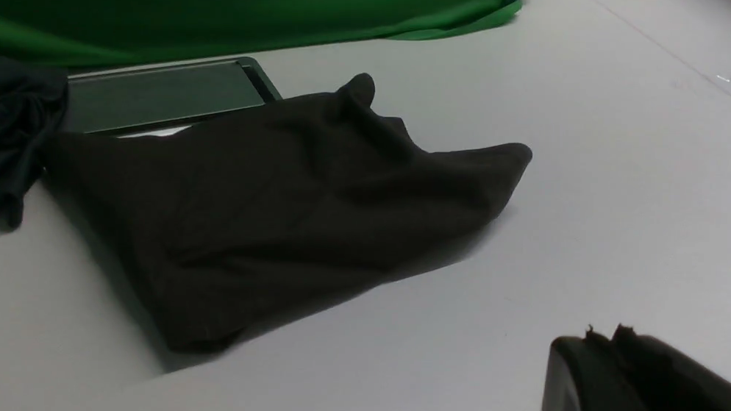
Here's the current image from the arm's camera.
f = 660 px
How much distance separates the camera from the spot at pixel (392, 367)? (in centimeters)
~48.6 centimeters
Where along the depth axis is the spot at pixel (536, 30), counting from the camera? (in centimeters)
~93.4 centimeters
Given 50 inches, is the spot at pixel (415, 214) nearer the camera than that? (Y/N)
Y
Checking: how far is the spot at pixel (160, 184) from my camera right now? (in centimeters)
~53.9 centimeters
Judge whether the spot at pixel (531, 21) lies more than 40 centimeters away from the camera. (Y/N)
Y
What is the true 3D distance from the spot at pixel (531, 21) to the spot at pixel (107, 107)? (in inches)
~23.3 inches
